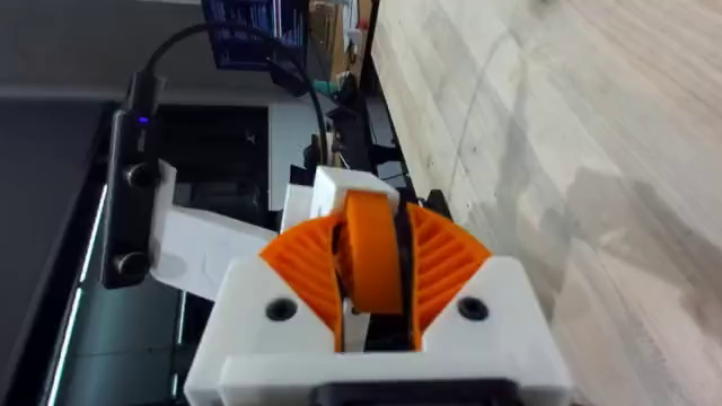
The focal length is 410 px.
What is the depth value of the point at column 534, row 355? Around 10.2 cm.
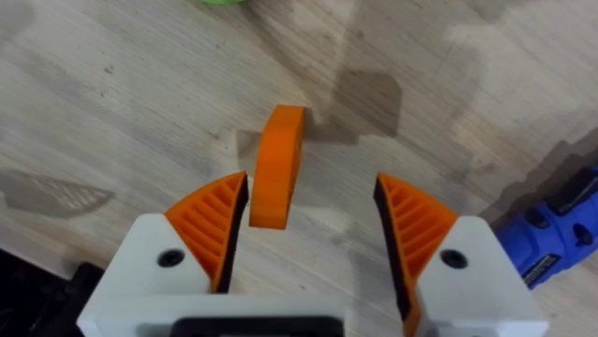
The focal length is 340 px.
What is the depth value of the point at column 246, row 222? Around 28.4 cm.
